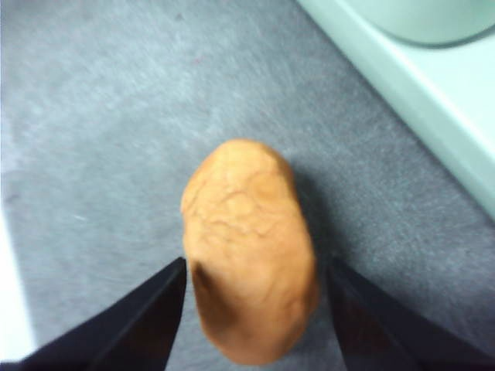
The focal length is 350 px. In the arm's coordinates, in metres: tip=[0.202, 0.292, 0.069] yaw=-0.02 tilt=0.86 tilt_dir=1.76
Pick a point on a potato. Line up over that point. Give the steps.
Potato: at (247, 247)
Where the gripper would land: (256, 268)
Offset right in the image ≈ 0.002 m
Offset up in the image ≈ 0.002 m
Image right, in the arm's axes = (cos(yaw), sin(yaw)) = (cos(-0.02), sin(-0.02)) = (1.000, -0.020)
Image up, in the arm's axes = (-sin(yaw), cos(yaw)) = (0.020, 1.000)
Move = offset right × image right + offset up × image up = 0.002 × (1.000, -0.020) + 0.002 × (0.020, 1.000) = (0.002, 0.002) m
Target = tip + move = (0.202, 0.292) + (0.002, 0.002) = (0.204, 0.294) m
Length of the move = √(0.002² + 0.002²) = 0.003 m
Lined up before the move (within 0.02 m)? 0.003 < 0.02, so yes
